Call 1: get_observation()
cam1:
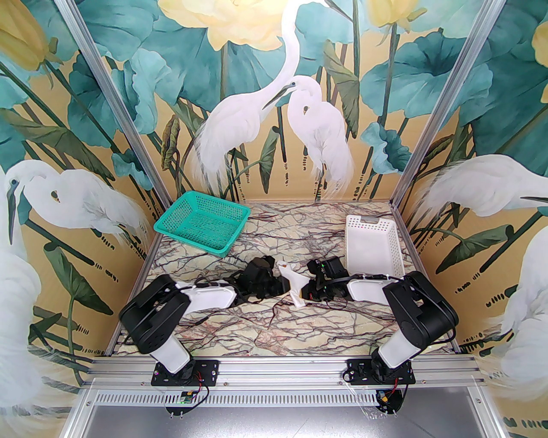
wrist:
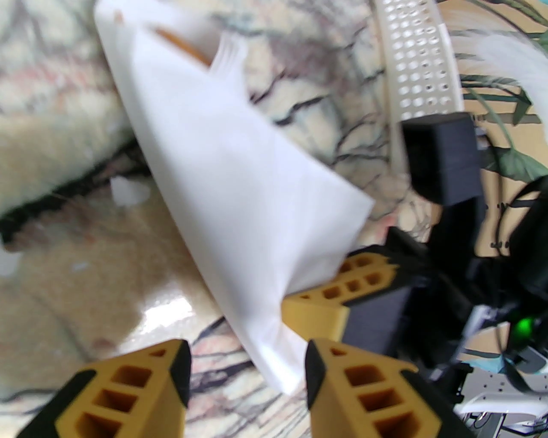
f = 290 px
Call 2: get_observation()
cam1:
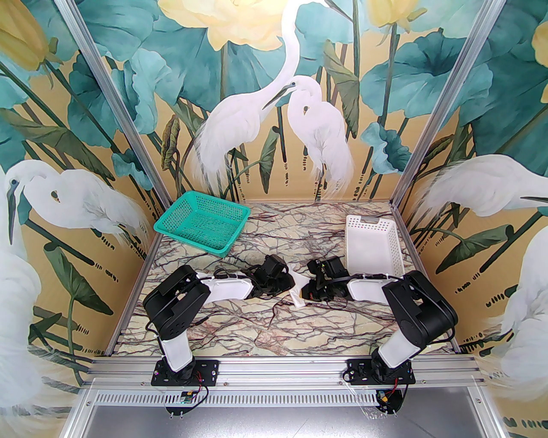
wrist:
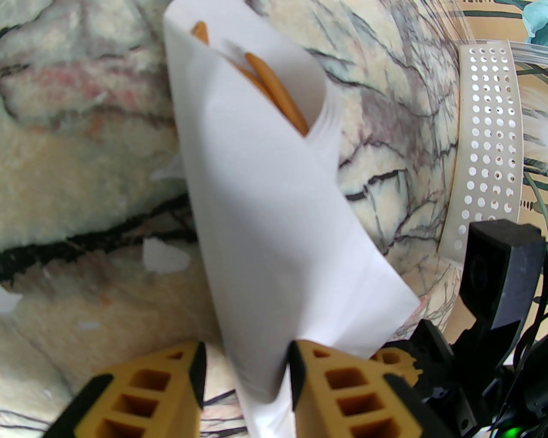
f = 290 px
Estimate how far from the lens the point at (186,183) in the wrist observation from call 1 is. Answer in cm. 10.1 centimetres.
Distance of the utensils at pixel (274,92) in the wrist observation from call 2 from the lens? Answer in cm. 8.2 centimetres.
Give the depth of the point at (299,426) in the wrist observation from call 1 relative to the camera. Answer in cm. 19.8 centimetres.
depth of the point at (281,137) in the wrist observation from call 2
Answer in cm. 7.5 centimetres.
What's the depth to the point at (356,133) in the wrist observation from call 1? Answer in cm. 21.1 centimetres.
